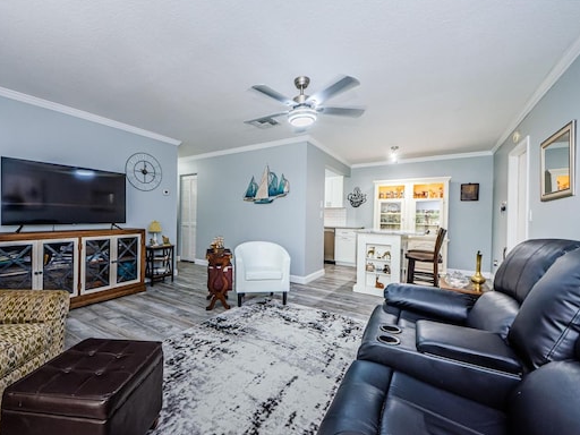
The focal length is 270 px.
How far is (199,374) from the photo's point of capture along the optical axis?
6.19ft

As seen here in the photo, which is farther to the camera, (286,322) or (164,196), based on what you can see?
(164,196)

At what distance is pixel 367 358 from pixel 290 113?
1.89 m

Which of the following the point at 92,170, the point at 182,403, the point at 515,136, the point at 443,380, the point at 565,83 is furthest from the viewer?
the point at 515,136

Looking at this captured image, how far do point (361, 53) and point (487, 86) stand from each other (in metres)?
1.51

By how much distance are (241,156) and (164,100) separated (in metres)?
2.20

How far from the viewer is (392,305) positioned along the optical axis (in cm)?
209

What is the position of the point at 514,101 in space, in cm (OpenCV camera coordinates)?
(245, -129, 328)

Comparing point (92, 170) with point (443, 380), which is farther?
point (92, 170)

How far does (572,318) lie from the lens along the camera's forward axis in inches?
44.0

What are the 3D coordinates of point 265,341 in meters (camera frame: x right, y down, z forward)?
(-0.24, 1.13, 2.45)

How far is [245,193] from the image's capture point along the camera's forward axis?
5.04 m

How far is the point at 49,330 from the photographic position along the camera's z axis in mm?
1543

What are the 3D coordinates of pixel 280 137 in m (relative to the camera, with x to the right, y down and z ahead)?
(-0.20, -1.34, 4.53)

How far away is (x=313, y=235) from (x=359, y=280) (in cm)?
106

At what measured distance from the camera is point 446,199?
5.86m

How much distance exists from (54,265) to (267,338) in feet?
8.29

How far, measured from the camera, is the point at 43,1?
1514 millimetres

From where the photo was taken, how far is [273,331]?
8.75 ft

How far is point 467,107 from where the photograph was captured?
3399 millimetres

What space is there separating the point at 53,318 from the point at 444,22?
3.22 metres

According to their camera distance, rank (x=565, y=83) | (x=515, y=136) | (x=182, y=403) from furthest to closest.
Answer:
(x=515, y=136) → (x=565, y=83) → (x=182, y=403)

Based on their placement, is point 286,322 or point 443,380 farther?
point 286,322
